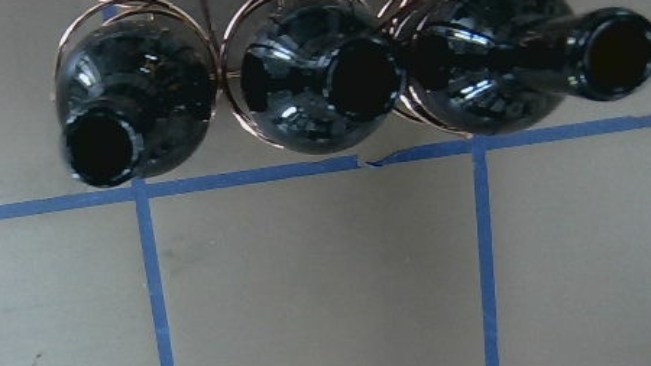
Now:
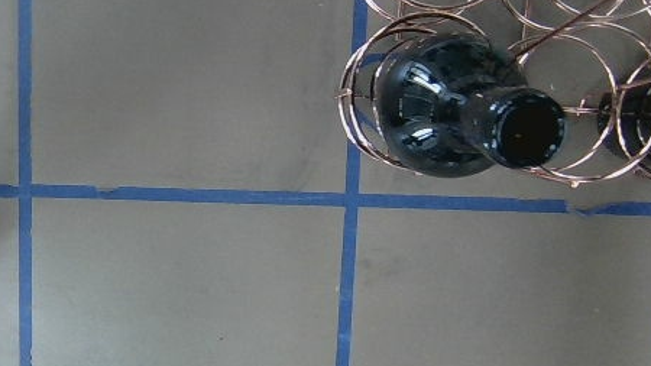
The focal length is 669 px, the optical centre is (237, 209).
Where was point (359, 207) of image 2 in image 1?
[150, 198]
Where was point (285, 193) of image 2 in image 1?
[71, 196]
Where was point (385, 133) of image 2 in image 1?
hidden
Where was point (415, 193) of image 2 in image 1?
[203, 174]
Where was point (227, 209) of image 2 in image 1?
[15, 223]
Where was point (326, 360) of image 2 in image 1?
[149, 358]
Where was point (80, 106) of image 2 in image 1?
out of view
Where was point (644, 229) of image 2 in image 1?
[439, 171]
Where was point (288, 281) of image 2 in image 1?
[94, 285]
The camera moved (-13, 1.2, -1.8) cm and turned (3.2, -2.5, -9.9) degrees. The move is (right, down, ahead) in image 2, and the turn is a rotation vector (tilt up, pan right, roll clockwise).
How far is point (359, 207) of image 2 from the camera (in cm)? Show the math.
Match in image 1: (150, 198)
Lens distortion: small
Corrected for the turn = (150, 198) rotated by (-3.2, 2.5, 9.9) degrees = (179, 223)
Parallax in x = 179 - 359 = -180 px
Pixels from centre = 179 - 237 = -58 px
Depth = (focal length · move right - pixels from centre · move ahead) / parallax = (669 · (-13) - (-58) · (-1.8)) / (-180) = (-8697 - 104.4) / (-180) = -8801.4 / (-180) = 48.9 cm
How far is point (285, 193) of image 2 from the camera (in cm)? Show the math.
Match in image 1: (71, 196)
Lens distortion: small
Corrected for the turn = (71, 196) rotated by (-3.2, 2.5, 9.9) degrees = (103, 208)
Parallax in x = 103 - 285 = -182 px
Pixels from centre = 103 - 237 = -134 px
Depth = (focal length · move right - pixels from centre · move ahead) / parallax = (669 · (-13) - (-134) · (-1.8)) / (-182) = (-8697 - 241.2) / (-182) = -8938.2 / (-182) = 49.1 cm
